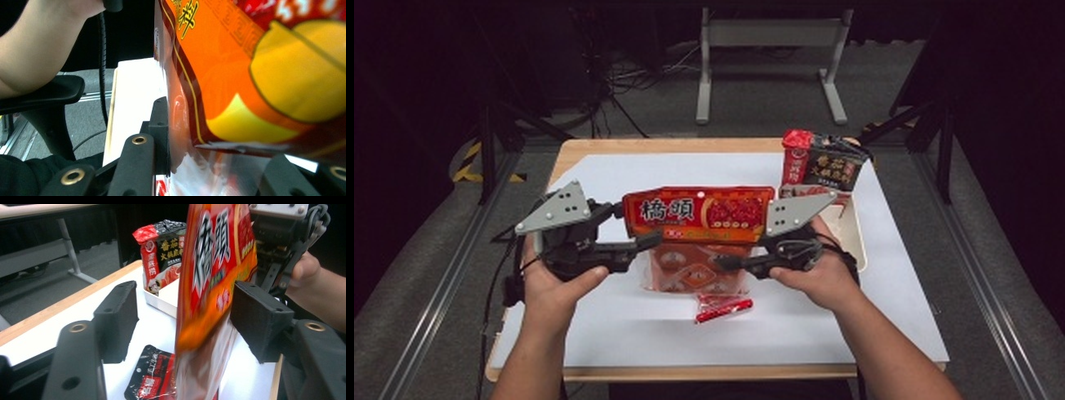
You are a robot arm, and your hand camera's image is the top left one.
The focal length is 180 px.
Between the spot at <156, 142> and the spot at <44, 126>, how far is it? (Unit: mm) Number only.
477
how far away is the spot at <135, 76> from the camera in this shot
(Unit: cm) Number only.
43.6
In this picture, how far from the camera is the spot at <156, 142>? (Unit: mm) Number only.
81
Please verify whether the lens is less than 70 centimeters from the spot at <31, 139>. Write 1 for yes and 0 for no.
0
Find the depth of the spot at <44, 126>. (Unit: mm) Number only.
438
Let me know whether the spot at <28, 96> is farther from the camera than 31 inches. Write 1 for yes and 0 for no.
0
